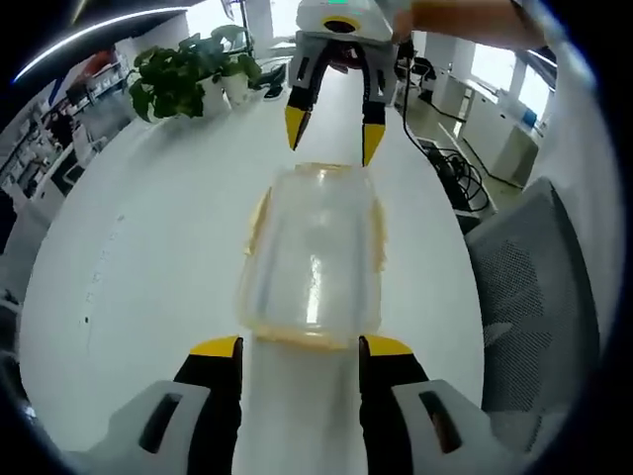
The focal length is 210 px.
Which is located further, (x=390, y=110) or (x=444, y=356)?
(x=390, y=110)

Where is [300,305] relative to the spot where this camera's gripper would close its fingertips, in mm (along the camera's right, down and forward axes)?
(-9, 20, 93)

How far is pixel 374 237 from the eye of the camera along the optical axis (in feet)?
0.865

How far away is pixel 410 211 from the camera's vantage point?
28.9cm

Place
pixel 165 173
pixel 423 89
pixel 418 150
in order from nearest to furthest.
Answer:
pixel 165 173 → pixel 418 150 → pixel 423 89

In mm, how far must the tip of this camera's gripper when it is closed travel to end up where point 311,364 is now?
94

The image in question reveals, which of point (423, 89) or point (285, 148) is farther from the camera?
point (423, 89)

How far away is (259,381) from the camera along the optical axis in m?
0.170

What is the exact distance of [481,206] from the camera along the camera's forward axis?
1.266ft

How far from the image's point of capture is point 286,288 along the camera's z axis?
22.7cm

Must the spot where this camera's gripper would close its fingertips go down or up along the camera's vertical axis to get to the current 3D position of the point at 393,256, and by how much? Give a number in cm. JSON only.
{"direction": "up", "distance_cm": 2.9}

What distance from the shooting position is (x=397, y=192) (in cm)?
31.0

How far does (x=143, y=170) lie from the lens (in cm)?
36.5

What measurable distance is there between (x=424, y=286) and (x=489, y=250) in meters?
0.131

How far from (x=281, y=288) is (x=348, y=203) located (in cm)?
15.2

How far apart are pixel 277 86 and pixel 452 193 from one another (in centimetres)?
64.6

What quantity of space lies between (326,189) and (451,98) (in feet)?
11.560

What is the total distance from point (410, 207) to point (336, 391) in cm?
26.8

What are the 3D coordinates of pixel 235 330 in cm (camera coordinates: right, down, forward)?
(-8.0, 9.6, 20.0)

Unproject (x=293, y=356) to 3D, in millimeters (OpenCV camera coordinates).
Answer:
(-18, 117, 187)

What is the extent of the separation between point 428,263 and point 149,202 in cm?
47.3

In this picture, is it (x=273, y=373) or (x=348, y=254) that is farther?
(x=348, y=254)

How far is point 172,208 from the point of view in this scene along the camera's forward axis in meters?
0.294

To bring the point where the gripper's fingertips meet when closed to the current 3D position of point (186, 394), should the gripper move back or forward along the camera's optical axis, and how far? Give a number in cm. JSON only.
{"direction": "back", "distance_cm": 7.7}

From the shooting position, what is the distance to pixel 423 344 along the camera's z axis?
0.618 ft

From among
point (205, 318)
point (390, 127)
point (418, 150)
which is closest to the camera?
point (205, 318)

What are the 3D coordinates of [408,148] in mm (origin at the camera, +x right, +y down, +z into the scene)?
(210, -194, 385)
